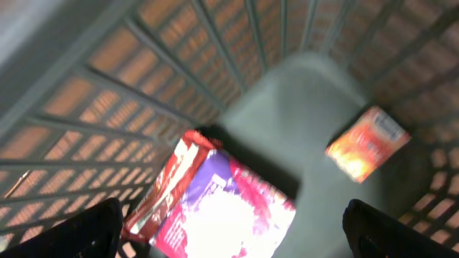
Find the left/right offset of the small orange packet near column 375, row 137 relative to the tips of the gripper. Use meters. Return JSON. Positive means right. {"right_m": 0.160}
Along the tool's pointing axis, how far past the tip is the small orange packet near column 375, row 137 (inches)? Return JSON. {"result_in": 6.2}
